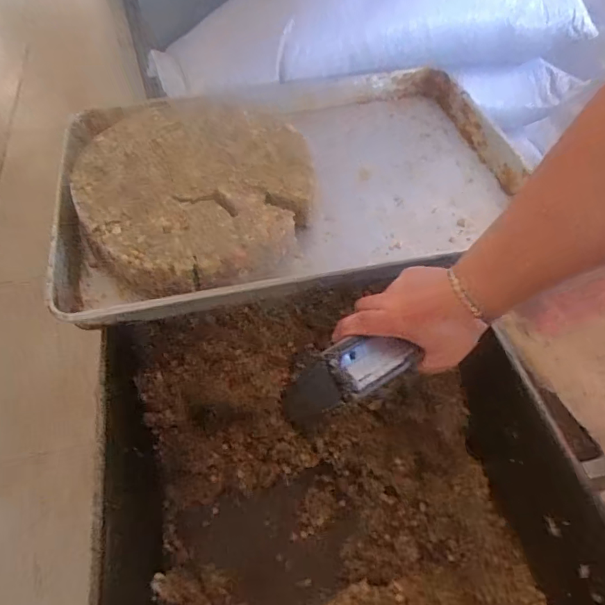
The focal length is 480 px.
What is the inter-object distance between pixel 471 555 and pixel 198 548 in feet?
1.06

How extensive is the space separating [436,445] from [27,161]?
6.724 feet

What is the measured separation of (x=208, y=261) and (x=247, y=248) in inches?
1.79

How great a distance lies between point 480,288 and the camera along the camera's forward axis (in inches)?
16.34

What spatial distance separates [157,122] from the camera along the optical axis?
0.68m

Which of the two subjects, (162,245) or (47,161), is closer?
(162,245)

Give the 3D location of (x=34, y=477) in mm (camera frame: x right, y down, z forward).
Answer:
(-666, 436, 1191)

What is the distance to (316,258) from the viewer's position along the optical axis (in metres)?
0.60

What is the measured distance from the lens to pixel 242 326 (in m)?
0.64

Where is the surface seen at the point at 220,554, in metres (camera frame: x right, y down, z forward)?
(-0.098, 0.303, 0.574)

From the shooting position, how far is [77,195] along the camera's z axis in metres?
0.58

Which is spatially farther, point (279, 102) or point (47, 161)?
point (47, 161)

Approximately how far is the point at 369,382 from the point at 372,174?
0.37 metres

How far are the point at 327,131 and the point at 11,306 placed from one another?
3.812 ft

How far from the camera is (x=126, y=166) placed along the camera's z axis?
2.048 ft

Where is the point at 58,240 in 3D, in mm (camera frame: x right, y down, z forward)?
(-281, -72, 552)

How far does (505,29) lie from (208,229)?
0.67m

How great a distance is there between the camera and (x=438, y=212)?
2.120 ft

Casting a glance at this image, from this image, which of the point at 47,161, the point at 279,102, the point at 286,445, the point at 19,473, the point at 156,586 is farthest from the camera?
the point at 47,161

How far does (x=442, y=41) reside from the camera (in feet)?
2.72

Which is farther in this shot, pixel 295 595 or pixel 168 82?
pixel 168 82

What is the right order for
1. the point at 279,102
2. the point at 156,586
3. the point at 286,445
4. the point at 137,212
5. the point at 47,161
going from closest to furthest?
1. the point at 156,586
2. the point at 137,212
3. the point at 286,445
4. the point at 279,102
5. the point at 47,161

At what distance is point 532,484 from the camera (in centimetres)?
50.8
